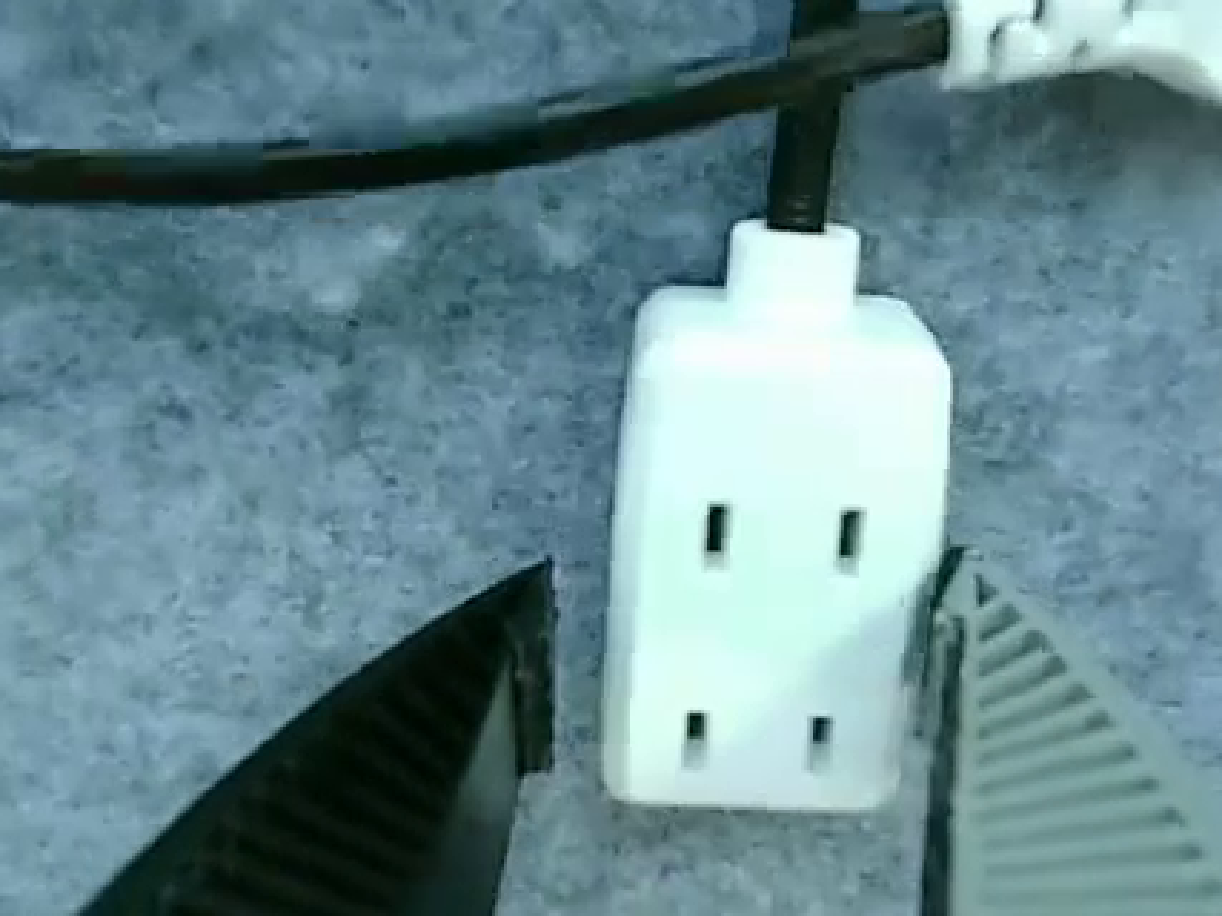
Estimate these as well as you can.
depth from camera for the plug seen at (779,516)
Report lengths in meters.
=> 0.120
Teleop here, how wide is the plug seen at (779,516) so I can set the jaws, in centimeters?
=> 3.1
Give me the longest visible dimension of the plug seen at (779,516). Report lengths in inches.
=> 2.2
